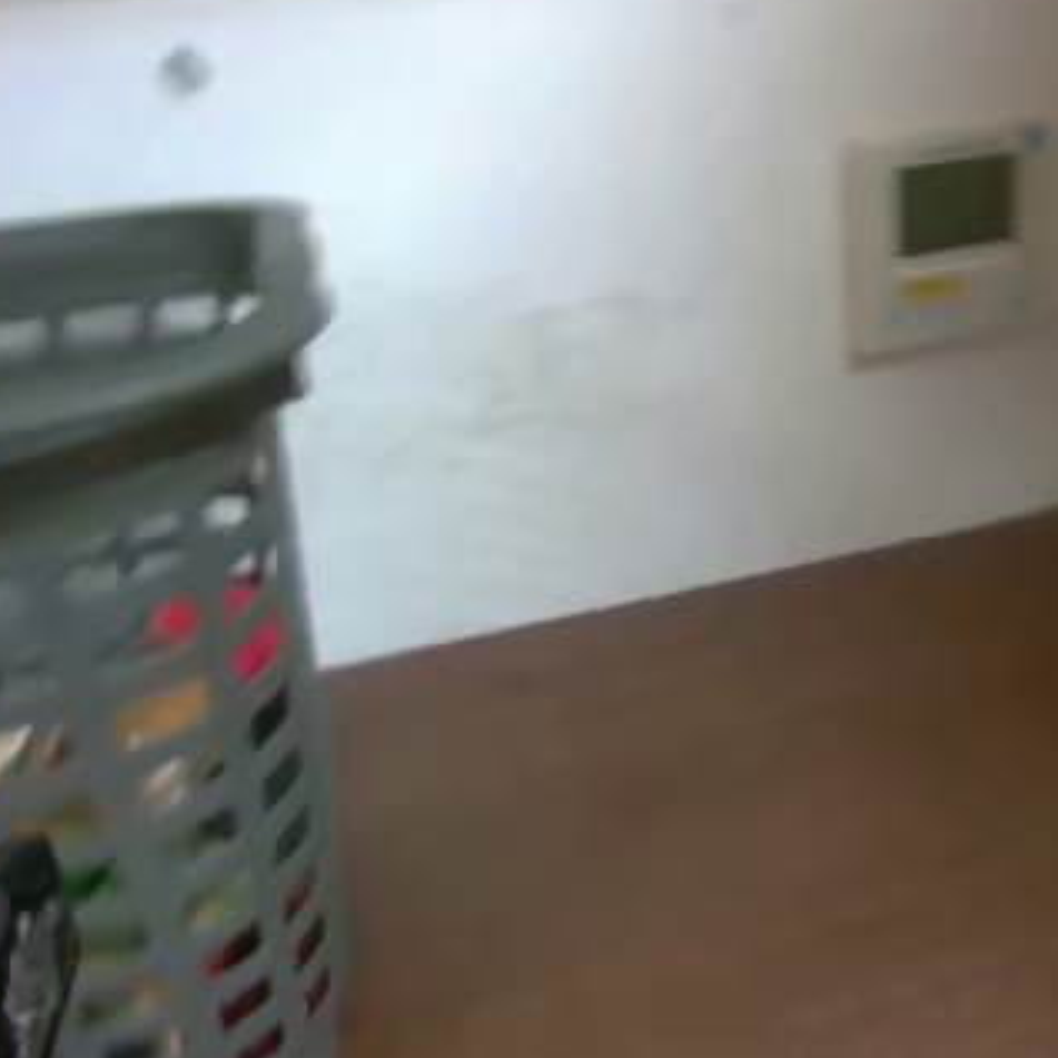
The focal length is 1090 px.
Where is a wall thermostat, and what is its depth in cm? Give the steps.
Position in the image: (942, 191)
Edge pixels: (951, 135), (951, 342)
Apparent size = 342 − 135 = 207 px
Physical size ≈ 12.2 cm
Depth = focal length × physical size / apparent size = 1090 × 12.2 / 207 = 64.2 cm
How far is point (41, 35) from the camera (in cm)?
48.6
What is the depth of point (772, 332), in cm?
64.1
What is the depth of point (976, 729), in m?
0.541
